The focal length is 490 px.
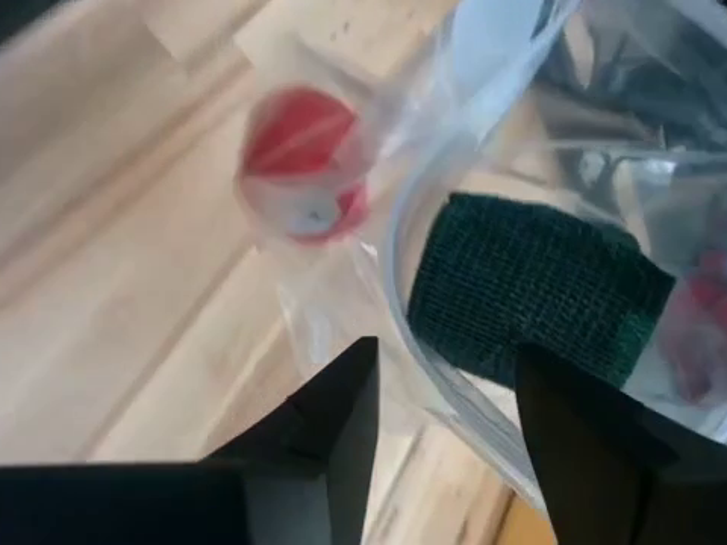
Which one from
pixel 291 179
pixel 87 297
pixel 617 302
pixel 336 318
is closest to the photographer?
pixel 617 302

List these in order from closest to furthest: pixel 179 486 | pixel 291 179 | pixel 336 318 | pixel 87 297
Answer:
1. pixel 179 486
2. pixel 87 297
3. pixel 291 179
4. pixel 336 318

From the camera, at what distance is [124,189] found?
0.25 metres

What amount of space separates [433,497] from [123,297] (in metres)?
0.32

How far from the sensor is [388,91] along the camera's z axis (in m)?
0.36

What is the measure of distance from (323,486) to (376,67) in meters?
0.34

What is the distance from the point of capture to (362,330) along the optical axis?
357 mm

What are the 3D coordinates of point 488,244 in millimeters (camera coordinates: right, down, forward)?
(29, -7, 113)

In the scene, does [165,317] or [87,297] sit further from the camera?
[165,317]

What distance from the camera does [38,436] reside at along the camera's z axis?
22.9 cm

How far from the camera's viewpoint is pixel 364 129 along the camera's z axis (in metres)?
0.35

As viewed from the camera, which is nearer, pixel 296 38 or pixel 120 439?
pixel 120 439

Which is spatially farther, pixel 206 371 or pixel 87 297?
pixel 206 371

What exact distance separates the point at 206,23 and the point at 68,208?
121 mm

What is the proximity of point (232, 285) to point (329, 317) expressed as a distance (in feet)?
0.25

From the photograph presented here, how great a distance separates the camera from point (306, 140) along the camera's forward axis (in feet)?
1.03

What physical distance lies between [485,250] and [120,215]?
0.20 meters

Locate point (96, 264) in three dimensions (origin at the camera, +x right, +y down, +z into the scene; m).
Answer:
(-0.125, -0.004, 0.241)

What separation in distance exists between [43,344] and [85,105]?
110 millimetres

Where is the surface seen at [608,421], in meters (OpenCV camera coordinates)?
(0.035, 0.021, 0.067)

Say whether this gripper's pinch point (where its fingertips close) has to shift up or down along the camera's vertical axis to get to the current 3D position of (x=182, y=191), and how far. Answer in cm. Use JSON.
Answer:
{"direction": "up", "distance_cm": 6.2}

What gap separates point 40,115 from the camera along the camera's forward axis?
8.76 inches

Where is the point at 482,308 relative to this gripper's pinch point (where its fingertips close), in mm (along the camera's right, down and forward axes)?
(8, -11, 5)

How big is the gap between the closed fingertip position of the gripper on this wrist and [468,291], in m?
0.02

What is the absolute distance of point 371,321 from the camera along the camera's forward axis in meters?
0.36

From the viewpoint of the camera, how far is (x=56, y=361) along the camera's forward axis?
232mm

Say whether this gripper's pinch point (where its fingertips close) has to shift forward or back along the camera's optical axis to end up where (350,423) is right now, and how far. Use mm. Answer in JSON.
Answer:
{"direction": "back", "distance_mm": 36}
